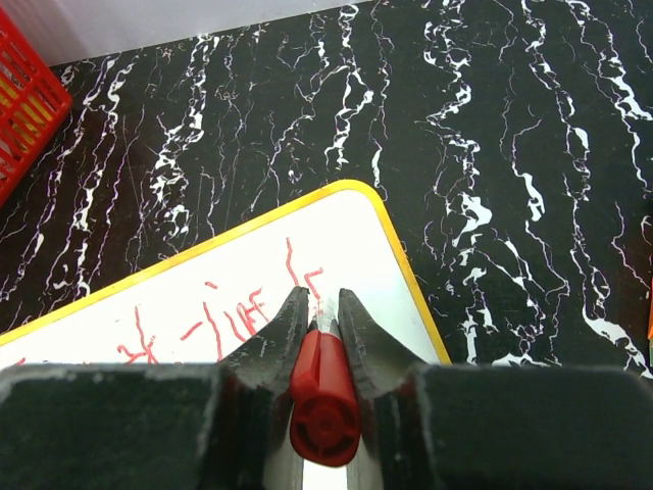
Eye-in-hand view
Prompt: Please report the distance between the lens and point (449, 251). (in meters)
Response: 0.360

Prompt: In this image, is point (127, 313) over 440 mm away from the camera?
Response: No

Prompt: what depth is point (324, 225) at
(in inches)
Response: 8.9

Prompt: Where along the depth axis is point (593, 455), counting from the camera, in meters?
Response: 0.030

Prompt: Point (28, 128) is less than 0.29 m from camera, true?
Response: No

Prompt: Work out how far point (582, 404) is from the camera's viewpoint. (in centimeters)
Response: 3.3

